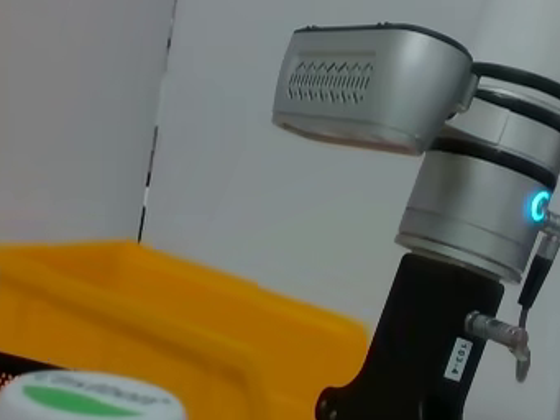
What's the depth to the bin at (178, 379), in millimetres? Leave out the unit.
508
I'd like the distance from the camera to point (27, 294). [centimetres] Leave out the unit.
54.2
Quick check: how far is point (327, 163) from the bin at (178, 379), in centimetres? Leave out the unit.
46.6
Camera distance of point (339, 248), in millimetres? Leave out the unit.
943
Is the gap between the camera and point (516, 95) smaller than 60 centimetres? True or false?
True.
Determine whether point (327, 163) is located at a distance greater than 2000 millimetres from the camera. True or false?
False.
